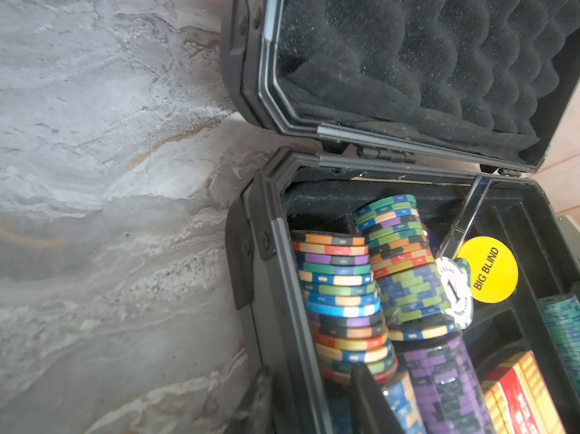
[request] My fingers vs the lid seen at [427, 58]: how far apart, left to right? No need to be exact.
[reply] The lateral shift required before the jaws line up with the lid seen at [427, 58] is 0.06 meters right.
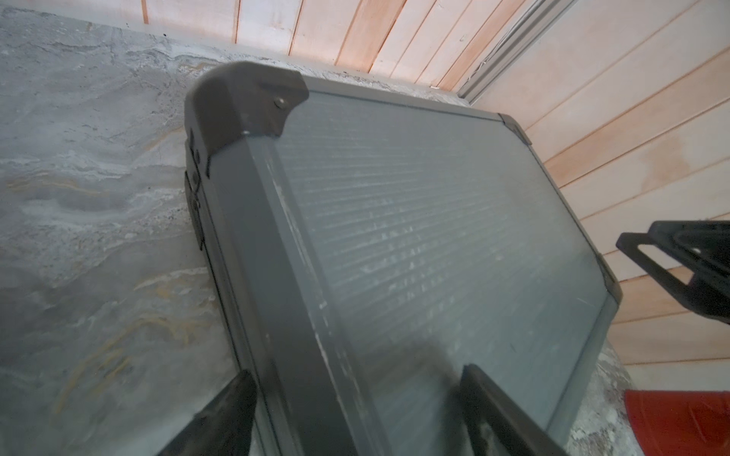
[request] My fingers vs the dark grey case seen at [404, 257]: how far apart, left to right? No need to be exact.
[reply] The lateral shift required before the jaws line up with the dark grey case seen at [404, 257] is 0.02 meters right.
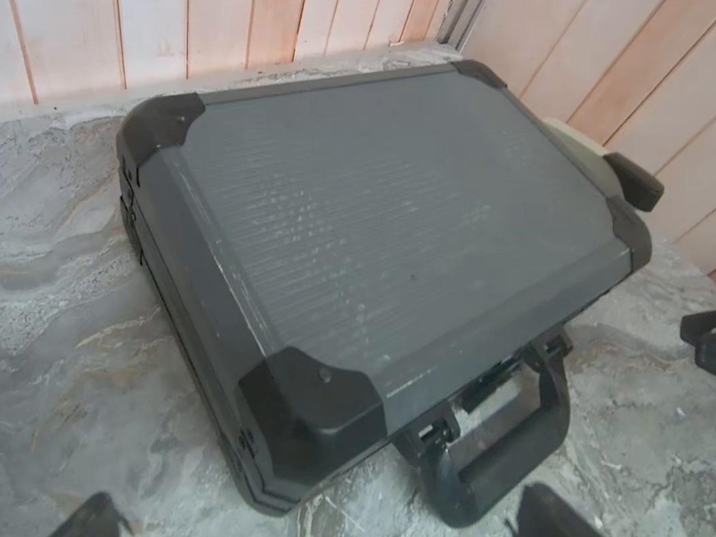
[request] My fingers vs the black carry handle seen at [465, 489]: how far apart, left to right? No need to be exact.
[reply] The lateral shift required before the jaws line up with the black carry handle seen at [465, 489] is 0.08 meters right.
